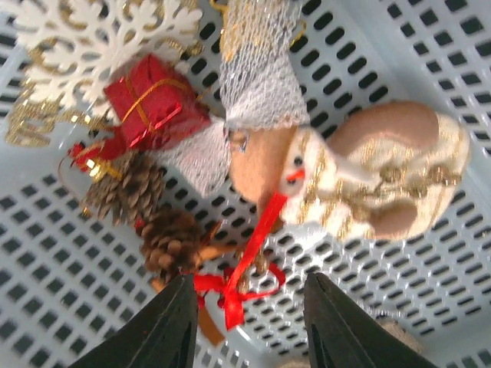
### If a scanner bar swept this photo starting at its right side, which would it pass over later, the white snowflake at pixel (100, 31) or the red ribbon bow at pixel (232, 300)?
The white snowflake

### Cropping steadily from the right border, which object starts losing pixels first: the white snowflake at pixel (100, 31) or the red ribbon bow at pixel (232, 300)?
The red ribbon bow

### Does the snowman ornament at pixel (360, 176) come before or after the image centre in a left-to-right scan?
After

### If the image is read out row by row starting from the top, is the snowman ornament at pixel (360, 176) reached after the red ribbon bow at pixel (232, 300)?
No

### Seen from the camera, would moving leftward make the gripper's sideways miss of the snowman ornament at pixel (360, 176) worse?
Yes

